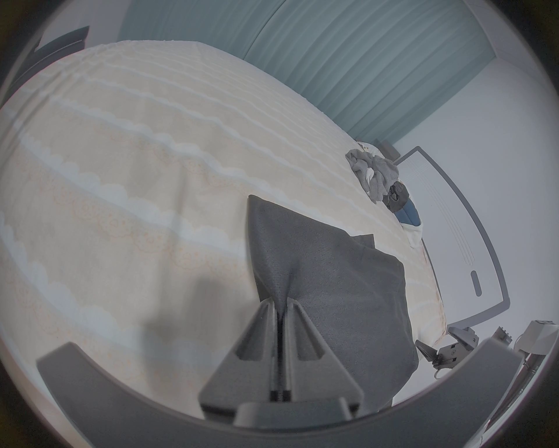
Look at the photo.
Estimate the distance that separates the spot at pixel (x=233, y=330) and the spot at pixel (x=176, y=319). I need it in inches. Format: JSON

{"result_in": 1.4}

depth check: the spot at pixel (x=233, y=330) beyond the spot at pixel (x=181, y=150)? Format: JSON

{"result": false}

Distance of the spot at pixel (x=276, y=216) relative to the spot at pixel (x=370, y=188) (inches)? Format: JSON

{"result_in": 16.0}

